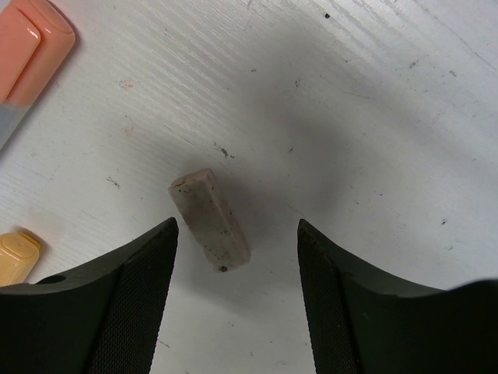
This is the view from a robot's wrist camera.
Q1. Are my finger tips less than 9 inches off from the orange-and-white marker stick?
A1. yes

